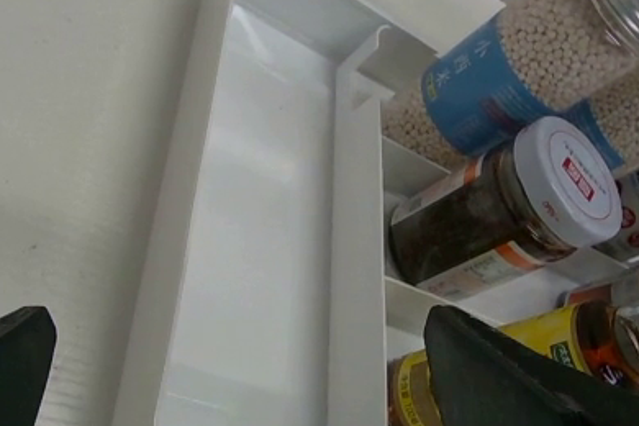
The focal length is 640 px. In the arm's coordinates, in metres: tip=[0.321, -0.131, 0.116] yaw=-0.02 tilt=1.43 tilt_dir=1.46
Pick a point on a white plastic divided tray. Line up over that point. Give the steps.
White plastic divided tray: pixel (271, 315)
Going straight down, the gripper lands at: (82, 418)
Offset right in the image ≈ 0.078 m
Offset up in the image ≈ 0.056 m
Image right, in the arm's axes = (cos(yaw), sin(yaw)) = (cos(-0.02), sin(-0.02)) = (1.000, -0.020)
Image up, in the arm's axes = (-sin(yaw), cos(yaw)) = (0.020, 1.000)
Move = offset right · image right + offset up · image up = 0.078 · (1.000, -0.020) + 0.056 · (0.020, 1.000) = (0.079, 0.054) m
New position = tip + move = (0.321, -0.131) + (0.079, 0.054) = (0.400, -0.077) m
Distance to move = √(0.079² + 0.054²) = 0.096 m
Already lined up (within 0.02 m)? 0.096 ≥ 0.02, so no
